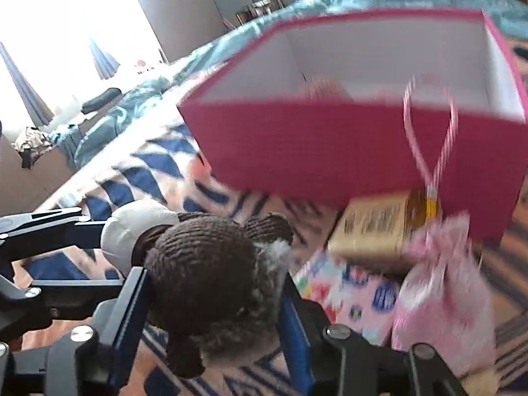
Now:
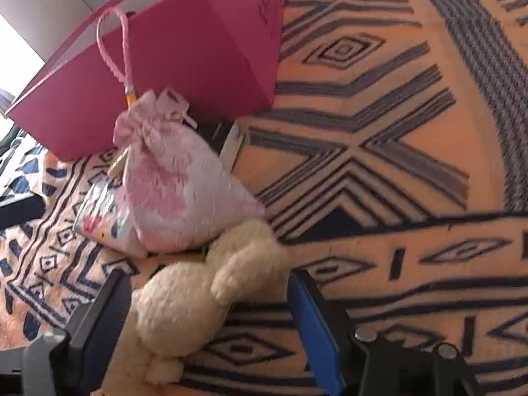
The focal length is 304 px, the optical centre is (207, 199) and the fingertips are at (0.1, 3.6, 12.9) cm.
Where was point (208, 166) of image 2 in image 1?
[489, 316]
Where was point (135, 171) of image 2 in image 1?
[435, 304]
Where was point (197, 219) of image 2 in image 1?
[463, 364]
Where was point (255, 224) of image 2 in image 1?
[493, 374]
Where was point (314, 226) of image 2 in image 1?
[516, 379]
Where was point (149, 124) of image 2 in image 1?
[458, 256]
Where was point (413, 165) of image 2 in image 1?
out of view
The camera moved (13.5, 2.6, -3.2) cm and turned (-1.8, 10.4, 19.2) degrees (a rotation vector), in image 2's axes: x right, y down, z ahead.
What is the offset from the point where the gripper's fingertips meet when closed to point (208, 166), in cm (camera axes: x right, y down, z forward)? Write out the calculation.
Match in image 1: (489, 316)
Lens distortion: too large to triangulate
Depth by eye ~ 15.3 cm
Right of the camera = (x - centre x) * depth / focal length = (208 - 207) * 15.3 / 304 = 0.1 cm
Down from the camera = (y - centre y) * depth / focal length = (166 - 199) * 15.3 / 304 = -1.7 cm
Offset = (right, down, depth) - fingertips = (0.1, -1.7, 15.3) - (0.1, 3.6, 12.9) = (0.0, -5.3, 2.4) cm
Would closing now pinch that exact spot? no
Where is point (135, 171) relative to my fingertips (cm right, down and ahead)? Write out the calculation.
Match in image 1: (435, 304)
Lens distortion: too large to triangulate
Depth by eye ~ 15.6 cm
Right of the camera = (x - centre x) * depth / focal length = (135 - 207) * 15.6 / 304 = -3.7 cm
Down from the camera = (y - centre y) * depth / focal length = (171 - 199) * 15.6 / 304 = -1.4 cm
Offset = (right, down, depth) - fingertips = (-3.7, -1.4, 15.6) - (0.1, 3.6, 12.9) = (-3.8, -5.0, 2.7) cm
Would closing now pinch that exact spot? no
